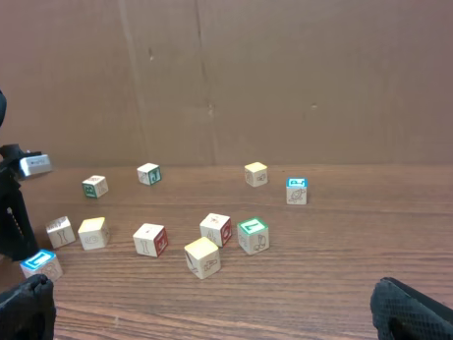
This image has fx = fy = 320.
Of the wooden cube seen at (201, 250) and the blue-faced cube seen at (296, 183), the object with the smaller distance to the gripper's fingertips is the wooden cube.
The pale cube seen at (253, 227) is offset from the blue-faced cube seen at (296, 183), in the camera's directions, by 74 millimeters left, 52 millimeters down and 90 millimeters back.
